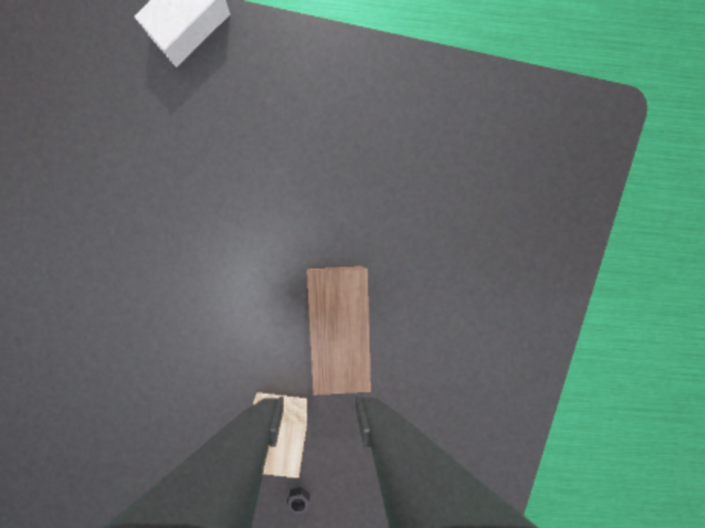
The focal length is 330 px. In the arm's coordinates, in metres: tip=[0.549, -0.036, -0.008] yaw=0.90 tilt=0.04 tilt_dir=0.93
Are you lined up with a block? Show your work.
Block: at (339, 330)
Spot straight below the gripper: (315, 343)
Offset right in the picture ≈ 0.016 m
Offset up in the picture ≈ 0.009 m
Picture right, in the arm's axes = (cos(yaw), sin(yaw)) = (cos(0.90), sin(0.90)) = (0.622, 0.783)
Picture up, in the arm's axes = (-sin(yaw), cos(yaw)) = (-0.783, 0.622)
Move = offset right × picture right + offset up × picture up = 0.016 × (0.622, 0.783) + 0.009 × (-0.783, 0.622) = (0.003, 0.018) m
New position = tip + move = (0.549, -0.036) + (0.003, 0.018) = (0.552, -0.018) m
Length of the move = √(0.003² + 0.018²) = 0.018 m
Lined up (within 0.02 m)? 0.018 < 0.02, so yes
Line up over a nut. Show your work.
Nut: at (295, 505)
Spot straight below the gripper: (315, 343)
Offset right in the picture ≈ -0.016 m
Offset up in the picture ≈ -0.136 m
Picture right, in the arm's axes = (cos(yaw), sin(yaw)) = (cos(0.90), sin(0.90)) = (0.622, 0.783)
Picture up, in the arm's axes = (-sin(yaw), cos(yaw)) = (-0.783, 0.622)
Move = offset right × picture right + offset up × picture up = -0.016 × (0.622, 0.783) + (-0.136) × (-0.783, 0.622) = (0.097, -0.097) m
New position = tip + move = (0.549, -0.036) + (0.097, -0.097) = (0.646, -0.133) m
Length of the move = √(0.097² + (-0.097)²) = 0.137 m
Lined up already (within 0.02 m)? 0.137 ≥ 0.02, so no
